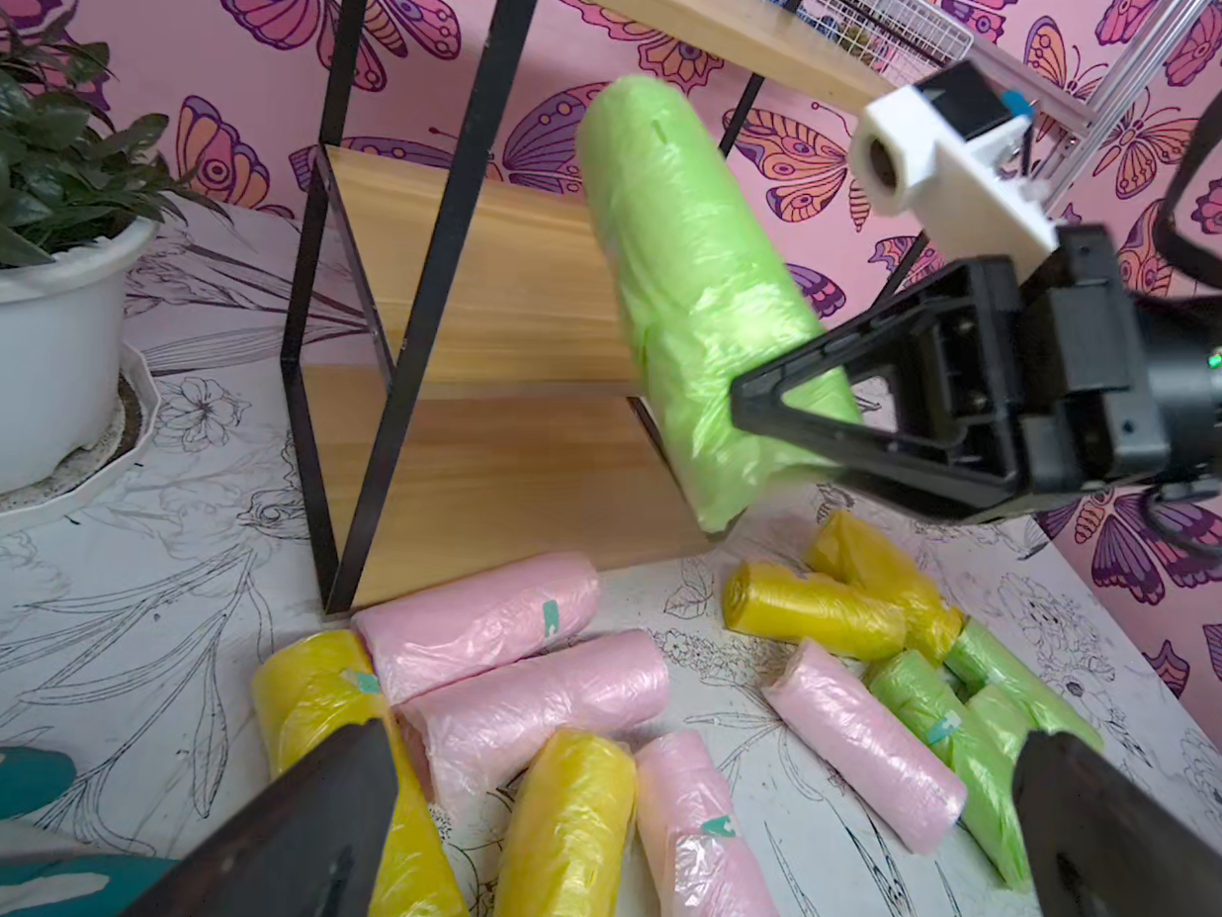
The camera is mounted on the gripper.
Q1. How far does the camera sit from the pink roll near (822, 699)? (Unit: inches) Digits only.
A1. 17.5

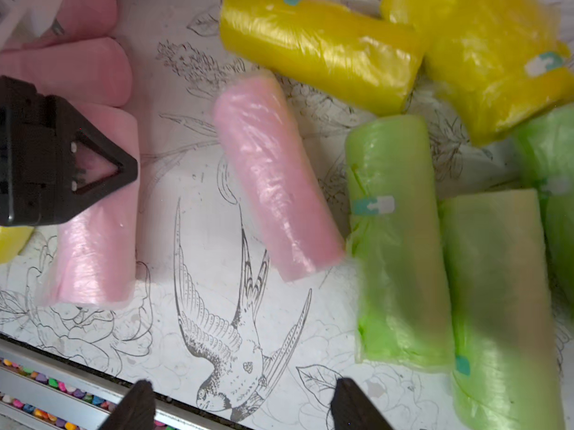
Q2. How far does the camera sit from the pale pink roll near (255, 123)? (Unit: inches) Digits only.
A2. 8.4

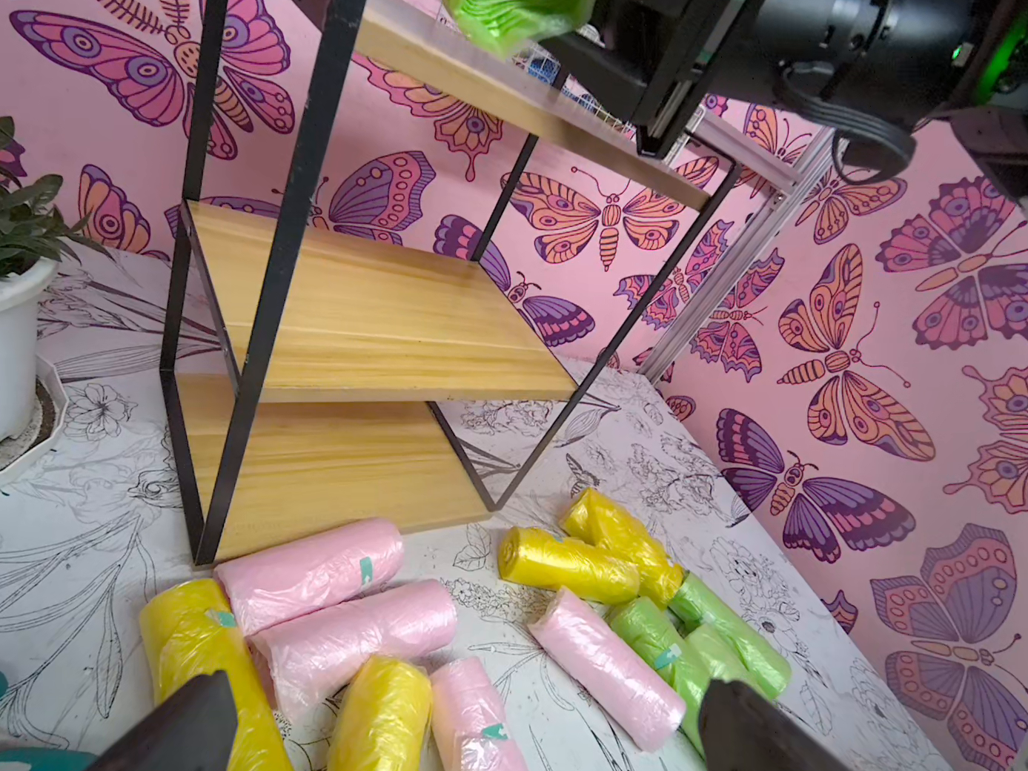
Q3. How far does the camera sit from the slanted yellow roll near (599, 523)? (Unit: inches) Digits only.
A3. 21.5

